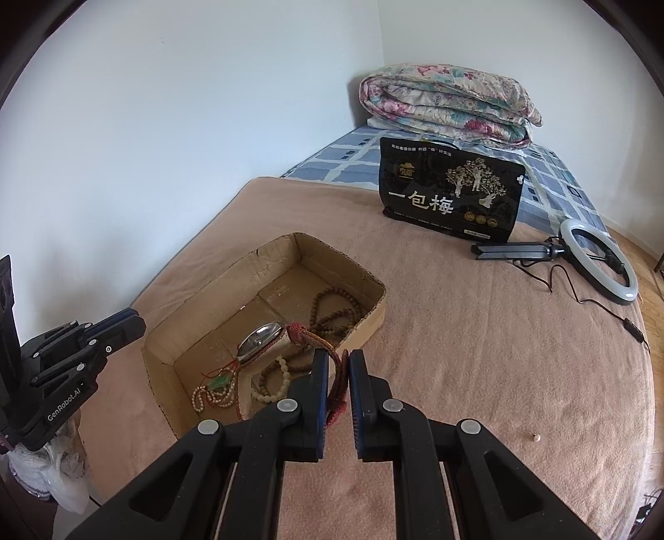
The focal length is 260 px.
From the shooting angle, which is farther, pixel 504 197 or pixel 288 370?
pixel 504 197

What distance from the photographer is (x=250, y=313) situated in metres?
0.331

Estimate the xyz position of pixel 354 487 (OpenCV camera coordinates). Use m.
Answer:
(0.019, 0.187, 0.187)

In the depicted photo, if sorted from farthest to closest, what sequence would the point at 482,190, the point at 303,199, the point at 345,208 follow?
the point at 303,199, the point at 345,208, the point at 482,190

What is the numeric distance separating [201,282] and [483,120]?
42.43 inches

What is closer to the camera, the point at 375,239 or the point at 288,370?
the point at 288,370

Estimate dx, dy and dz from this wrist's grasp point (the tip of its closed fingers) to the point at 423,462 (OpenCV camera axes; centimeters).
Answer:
(2.2, 0.9, -7.6)

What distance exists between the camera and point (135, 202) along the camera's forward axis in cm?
34.0

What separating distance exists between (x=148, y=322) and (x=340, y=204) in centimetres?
41.7

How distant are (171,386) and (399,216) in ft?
1.460

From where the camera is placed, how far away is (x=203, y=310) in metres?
0.298

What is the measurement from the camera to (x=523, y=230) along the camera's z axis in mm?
395

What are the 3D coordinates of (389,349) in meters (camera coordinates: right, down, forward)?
(0.064, 0.069, 0.282)

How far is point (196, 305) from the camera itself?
0.288 m

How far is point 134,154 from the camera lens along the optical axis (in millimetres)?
300

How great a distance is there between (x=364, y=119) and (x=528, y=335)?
116.8 centimetres

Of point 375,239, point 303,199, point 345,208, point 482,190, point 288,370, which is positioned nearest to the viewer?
point 288,370

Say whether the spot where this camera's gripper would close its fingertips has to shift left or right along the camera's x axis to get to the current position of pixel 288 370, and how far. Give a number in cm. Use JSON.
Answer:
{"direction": "left", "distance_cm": 5.0}

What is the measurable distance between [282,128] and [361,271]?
0.574 m

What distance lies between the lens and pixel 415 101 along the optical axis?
2.521ft

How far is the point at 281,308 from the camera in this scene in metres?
0.329

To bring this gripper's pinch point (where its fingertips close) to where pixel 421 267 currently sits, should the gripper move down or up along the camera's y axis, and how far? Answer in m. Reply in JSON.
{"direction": "up", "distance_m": 0.068}

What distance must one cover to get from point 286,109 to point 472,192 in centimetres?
57.1

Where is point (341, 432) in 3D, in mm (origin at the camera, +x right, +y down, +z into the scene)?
(8, 142, 226)

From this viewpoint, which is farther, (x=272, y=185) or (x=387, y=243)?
(x=272, y=185)

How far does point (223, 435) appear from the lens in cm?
6.4

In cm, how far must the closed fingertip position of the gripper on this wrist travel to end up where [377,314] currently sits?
13.7
